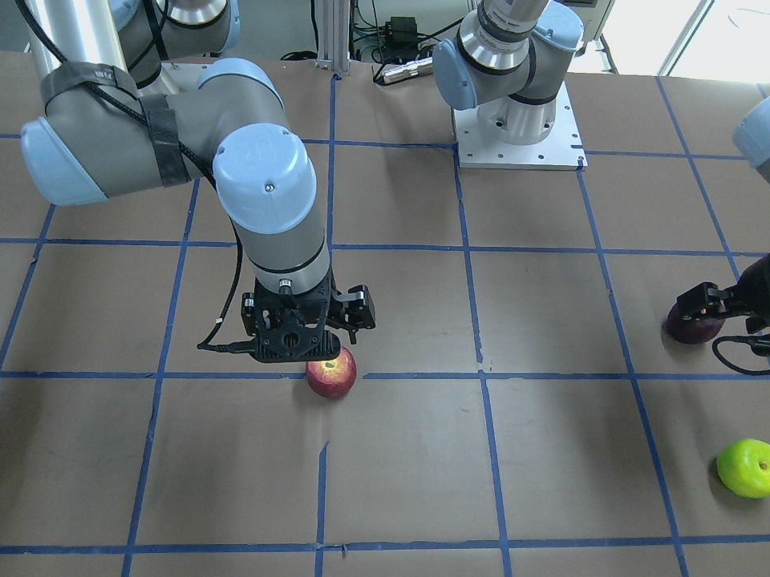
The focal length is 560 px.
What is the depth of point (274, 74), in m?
1.171
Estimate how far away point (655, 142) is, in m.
1.137
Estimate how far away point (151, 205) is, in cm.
99.3
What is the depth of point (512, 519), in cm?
76.3
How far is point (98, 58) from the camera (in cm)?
48.0
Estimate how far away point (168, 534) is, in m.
0.732
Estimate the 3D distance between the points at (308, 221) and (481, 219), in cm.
61.6
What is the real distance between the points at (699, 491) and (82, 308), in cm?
97.1
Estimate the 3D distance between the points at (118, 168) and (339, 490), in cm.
50.9
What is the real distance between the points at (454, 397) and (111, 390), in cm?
51.1
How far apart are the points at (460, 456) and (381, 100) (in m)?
0.729
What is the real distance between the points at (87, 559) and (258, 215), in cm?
56.1
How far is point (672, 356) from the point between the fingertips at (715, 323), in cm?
15.0
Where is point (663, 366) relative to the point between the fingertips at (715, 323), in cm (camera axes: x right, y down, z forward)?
-0.2, 7.6, 13.1
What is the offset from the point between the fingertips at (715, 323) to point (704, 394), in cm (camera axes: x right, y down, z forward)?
4.7, 11.6, 10.3
